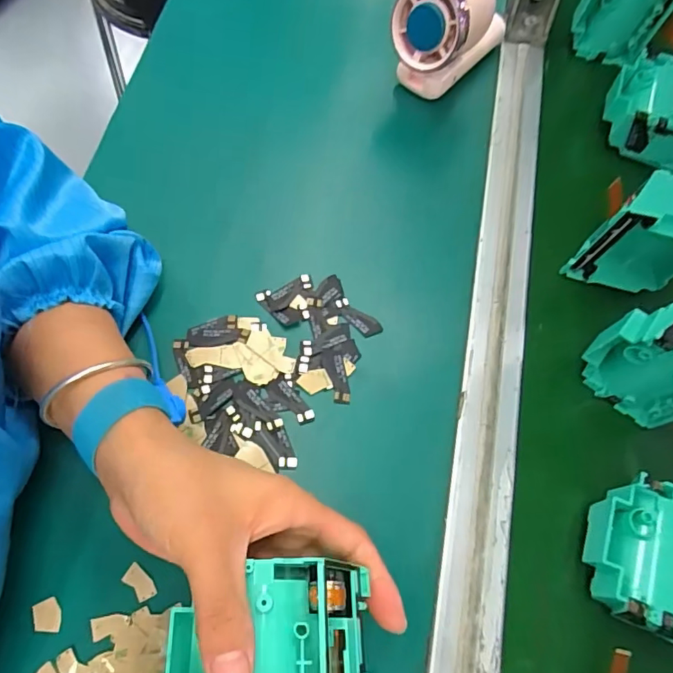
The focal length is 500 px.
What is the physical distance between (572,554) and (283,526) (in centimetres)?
19.5

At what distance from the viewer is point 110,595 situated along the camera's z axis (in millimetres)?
260

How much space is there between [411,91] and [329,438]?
30.4cm

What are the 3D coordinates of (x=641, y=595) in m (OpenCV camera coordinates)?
(0.154, 0.134, 0.268)

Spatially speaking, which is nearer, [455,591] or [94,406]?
[94,406]

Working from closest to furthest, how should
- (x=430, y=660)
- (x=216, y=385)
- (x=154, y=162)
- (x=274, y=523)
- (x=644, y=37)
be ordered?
(x=274, y=523) < (x=430, y=660) < (x=216, y=385) < (x=644, y=37) < (x=154, y=162)

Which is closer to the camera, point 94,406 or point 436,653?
point 94,406

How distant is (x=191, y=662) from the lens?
0.653ft

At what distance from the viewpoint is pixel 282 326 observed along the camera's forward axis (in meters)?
0.340

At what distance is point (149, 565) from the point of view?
26.9 centimetres

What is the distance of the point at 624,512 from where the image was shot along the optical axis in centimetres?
28.9

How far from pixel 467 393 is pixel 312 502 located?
149mm

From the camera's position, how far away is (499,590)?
0.288m

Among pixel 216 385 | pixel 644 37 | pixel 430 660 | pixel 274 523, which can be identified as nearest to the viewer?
pixel 274 523

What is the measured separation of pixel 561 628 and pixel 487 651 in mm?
48

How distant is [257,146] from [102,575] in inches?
18.55

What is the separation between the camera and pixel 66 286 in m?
0.260

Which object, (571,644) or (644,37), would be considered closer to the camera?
(571,644)

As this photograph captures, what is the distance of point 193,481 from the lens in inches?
7.98

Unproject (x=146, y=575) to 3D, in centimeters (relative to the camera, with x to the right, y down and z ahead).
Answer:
(-10.8, 13.5, 26.6)

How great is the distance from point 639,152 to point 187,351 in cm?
38.5

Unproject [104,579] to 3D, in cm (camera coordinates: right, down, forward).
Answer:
(-13.0, 13.7, 26.2)

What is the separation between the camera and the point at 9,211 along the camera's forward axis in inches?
9.81
